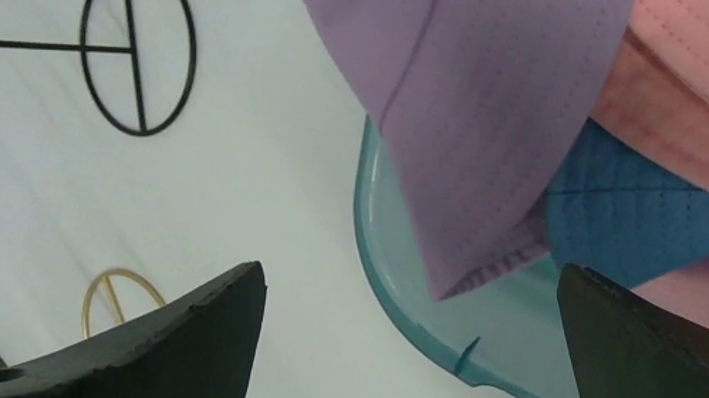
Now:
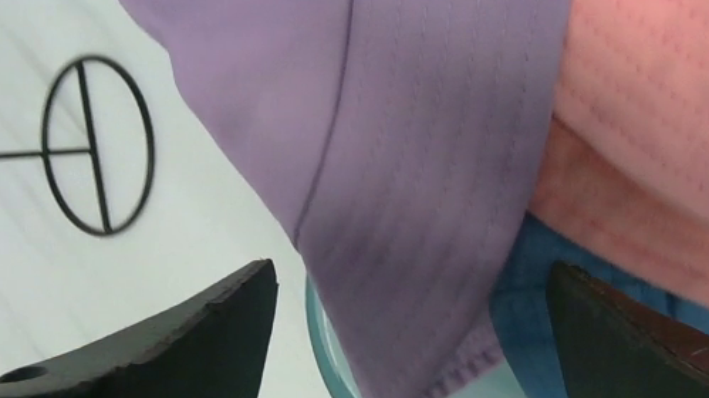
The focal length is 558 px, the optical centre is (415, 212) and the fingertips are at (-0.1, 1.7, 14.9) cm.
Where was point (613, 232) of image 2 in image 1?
[664, 139]
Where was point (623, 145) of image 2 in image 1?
[687, 59]
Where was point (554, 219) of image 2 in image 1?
[613, 125]
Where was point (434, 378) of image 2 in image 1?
[476, 266]
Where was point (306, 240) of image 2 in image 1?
[390, 126]
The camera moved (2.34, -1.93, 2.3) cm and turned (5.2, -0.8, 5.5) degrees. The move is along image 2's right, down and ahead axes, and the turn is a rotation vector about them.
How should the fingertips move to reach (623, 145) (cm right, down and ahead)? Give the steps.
Match in image 1: (687, 59)
Lens distortion: small
Without the rotation = (687, 59) rotated by (-5.2, 0.8, -5.5) degrees = (677, 86)
Shift in y = 86 − 145 = -59 px
Pixels from centre = 86 − 212 = -126 px
Depth = (focal length × move down − pixels from centre × move ahead) / shift = (558 × (-1.93) − (-126) × 2.3) / (-59) = (-1076.94 − (-289.8)) / (-59) = -787.14 / (-59) = 13.3 cm
Right of the camera = (x − centre x) × depth / focal length = (623 − 415) × 13.3 / 558 = 5.0 cm
Down from the camera = (y − centre y) × depth / focal length = (145 − 212) × 13.3 / 558 = -1.6 cm
Offset = (right, down, depth) − fingertips = (5.0, -1.6, 13.3) − (-0.1, 1.7, 14.9) = (5.1, -3.3, -1.6) cm
Is that point where the fingertips would close? no
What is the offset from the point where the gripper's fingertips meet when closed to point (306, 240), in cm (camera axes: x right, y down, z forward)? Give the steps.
Match in image 1: (390, 126)
Lens distortion: small
Without the rotation = (390, 126) rotated by (-5.2, 0.8, -5.5) degrees = (392, 180)
Shift in x = 392 − 306 = 86 px
Pixels from centre = 392 − 415 = -23 px
Depth = (focal length × move right − pixels from centre × move ahead) / shift = (558 × 2.34 − (-23) × 2.3) / 86 = (1305.72 − (-52.9)) / 86 = 1358.62 / 86 = 15.8 cm
Right of the camera = (x − centre x) × depth / focal length = (306 − 415) × 15.8 / 558 = -3.1 cm
Down from the camera = (y − centre y) × depth / focal length = (240 − 212) × 15.8 / 558 = 0.8 cm
Offset = (right, down, depth) − fingertips = (-3.1, 0.8, 15.8) − (-0.1, 1.7, 14.9) = (-3.0, -0.9, 0.9) cm
Is that point where the fingertips would close? maybe
